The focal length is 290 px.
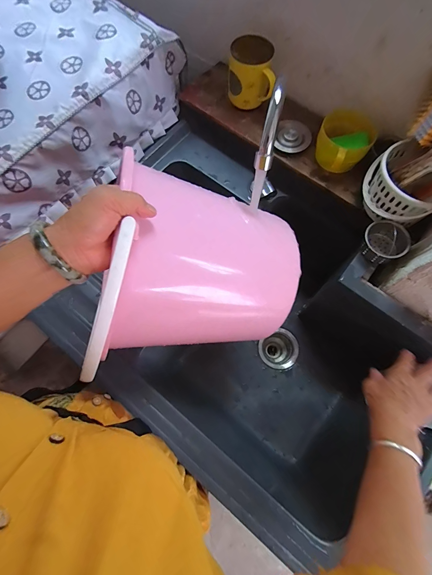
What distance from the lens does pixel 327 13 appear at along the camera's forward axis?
48.9 centimetres

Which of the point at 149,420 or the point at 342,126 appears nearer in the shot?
the point at 149,420

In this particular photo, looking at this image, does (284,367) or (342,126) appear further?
(284,367)

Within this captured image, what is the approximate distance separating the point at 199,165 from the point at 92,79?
0.832ft

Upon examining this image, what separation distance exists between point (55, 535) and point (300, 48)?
74.9cm

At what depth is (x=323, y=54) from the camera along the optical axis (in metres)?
0.532

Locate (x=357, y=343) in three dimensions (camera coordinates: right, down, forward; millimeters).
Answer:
(348, 138, 706)

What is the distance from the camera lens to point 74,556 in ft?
0.586

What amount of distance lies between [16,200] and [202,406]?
0.584 meters

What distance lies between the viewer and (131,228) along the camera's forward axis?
11.52 inches

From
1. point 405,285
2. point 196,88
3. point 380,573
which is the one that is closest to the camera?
point 380,573

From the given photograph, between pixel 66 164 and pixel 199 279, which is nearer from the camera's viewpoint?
pixel 199 279

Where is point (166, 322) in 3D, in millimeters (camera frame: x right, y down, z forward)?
(-74, 51, 425)

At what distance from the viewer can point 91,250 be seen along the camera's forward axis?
28.3cm

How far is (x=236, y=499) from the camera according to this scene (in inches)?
17.76

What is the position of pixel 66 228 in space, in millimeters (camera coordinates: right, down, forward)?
(-139, -55, 267)

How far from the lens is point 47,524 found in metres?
0.189

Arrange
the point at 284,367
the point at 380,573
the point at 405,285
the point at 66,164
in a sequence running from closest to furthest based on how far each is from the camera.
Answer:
the point at 380,573 < the point at 405,285 < the point at 66,164 < the point at 284,367

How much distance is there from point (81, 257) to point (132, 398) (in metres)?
0.318

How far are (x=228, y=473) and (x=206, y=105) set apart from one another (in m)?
0.737

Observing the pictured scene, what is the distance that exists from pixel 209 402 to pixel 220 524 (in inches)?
30.16

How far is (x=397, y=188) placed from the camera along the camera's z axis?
1.506ft

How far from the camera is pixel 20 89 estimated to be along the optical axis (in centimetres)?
50.9
